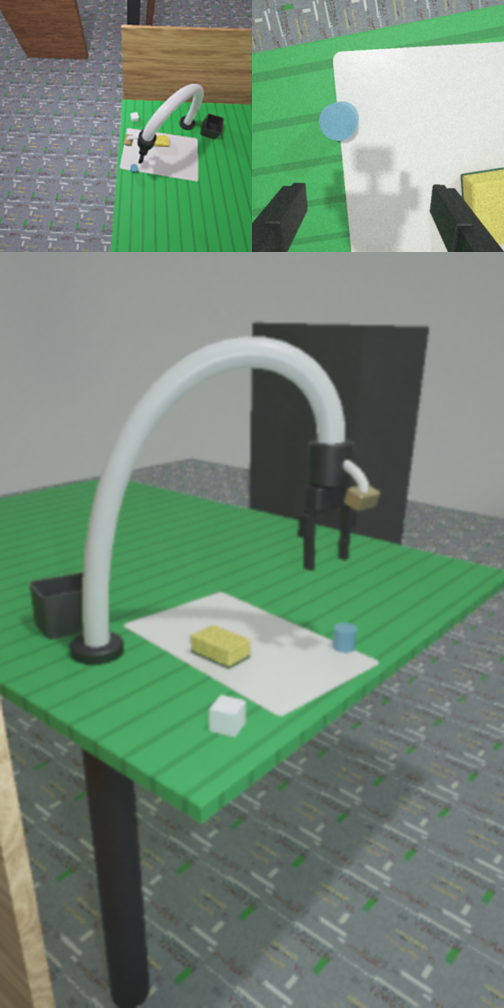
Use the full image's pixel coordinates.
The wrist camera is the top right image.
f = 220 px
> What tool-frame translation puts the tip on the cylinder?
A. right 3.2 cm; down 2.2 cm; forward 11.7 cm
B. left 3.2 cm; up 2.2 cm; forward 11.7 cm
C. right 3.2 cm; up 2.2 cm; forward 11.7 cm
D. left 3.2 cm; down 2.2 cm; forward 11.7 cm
B
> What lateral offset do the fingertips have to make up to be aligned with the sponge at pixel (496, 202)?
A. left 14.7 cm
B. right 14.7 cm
B
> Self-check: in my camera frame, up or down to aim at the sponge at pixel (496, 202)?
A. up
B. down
B
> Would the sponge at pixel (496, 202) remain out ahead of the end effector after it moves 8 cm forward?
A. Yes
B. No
A
